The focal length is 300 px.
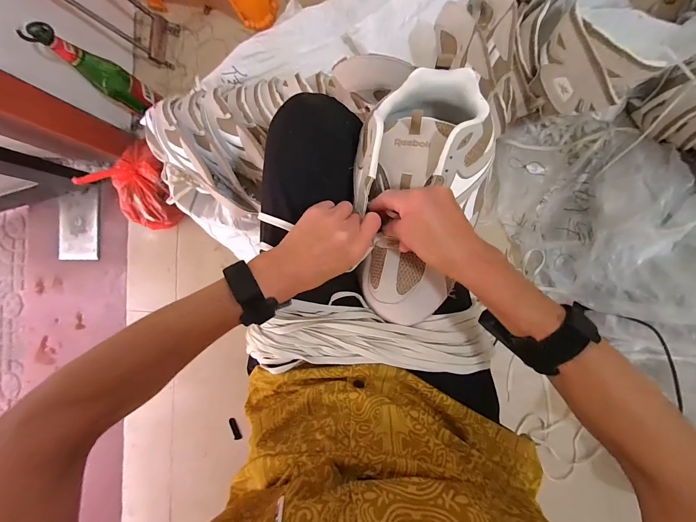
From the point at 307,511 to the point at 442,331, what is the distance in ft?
0.679

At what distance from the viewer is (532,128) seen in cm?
64.5

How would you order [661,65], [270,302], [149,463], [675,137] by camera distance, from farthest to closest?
[149,463], [675,137], [661,65], [270,302]

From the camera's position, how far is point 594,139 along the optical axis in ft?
1.965

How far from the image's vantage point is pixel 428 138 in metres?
0.312

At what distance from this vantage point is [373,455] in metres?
0.269

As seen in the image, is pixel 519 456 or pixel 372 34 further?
pixel 372 34

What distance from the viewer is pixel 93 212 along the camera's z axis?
2.562 feet

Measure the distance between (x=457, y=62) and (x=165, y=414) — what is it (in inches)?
39.37

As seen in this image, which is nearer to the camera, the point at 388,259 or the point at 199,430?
the point at 388,259

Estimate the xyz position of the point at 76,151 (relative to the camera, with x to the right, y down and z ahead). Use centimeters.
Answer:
(-68.9, -27.8, 76.4)

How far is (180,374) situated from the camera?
73.7 cm

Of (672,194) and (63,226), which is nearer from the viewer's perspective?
(672,194)

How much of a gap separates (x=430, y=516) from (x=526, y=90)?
0.645 metres

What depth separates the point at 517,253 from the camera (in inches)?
25.52

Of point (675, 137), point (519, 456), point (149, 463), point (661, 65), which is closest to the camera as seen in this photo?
point (519, 456)

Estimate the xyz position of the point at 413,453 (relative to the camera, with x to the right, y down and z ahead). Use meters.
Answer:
(0.061, 0.181, 0.283)

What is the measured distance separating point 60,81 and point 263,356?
2.658 ft

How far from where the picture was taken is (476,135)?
0.975ft

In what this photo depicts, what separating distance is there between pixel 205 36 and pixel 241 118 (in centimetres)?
47.6

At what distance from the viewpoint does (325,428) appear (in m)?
0.307

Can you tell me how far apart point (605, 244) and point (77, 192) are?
47.10 inches

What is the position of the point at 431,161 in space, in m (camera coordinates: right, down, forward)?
(0.087, -0.104, 0.313)
